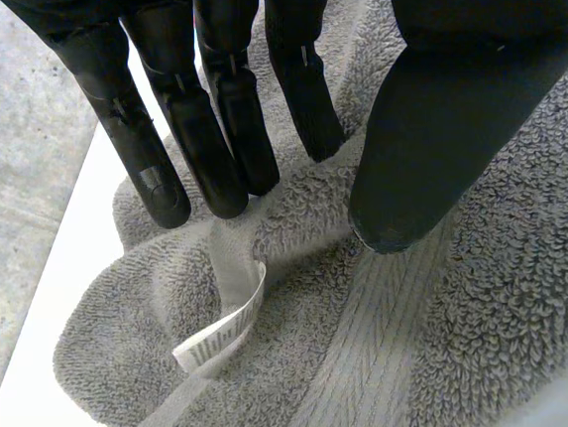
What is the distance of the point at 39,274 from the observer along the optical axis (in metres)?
0.50

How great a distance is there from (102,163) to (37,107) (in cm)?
14.4

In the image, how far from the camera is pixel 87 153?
0.57 meters

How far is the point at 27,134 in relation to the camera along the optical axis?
52.2cm

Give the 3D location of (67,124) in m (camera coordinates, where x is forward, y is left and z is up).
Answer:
(0.561, 0.311, 0.128)

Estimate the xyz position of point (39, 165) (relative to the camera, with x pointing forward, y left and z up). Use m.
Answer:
(0.526, 0.332, 0.065)

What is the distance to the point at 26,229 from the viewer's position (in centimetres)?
50.1

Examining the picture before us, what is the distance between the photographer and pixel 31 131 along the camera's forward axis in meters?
0.53

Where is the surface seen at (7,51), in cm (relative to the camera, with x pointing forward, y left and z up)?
(52.0, 36.7, 21.5)

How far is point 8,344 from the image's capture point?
46.6cm

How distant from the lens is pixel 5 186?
0.49 meters

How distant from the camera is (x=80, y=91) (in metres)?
0.58

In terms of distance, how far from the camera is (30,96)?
53.1cm
